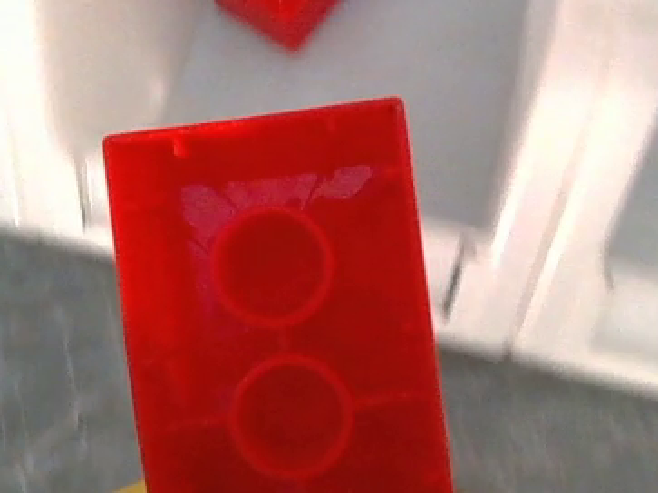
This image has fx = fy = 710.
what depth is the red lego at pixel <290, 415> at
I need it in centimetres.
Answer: 7.0 cm
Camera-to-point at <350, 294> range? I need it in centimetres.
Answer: 7.1 cm
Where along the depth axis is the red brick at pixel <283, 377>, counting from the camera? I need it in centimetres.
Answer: 7.0 cm
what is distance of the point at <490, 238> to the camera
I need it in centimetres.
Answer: 14.8 cm
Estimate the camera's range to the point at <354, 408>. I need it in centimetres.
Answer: 7.0 cm
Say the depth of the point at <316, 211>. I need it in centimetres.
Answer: 7.1 cm
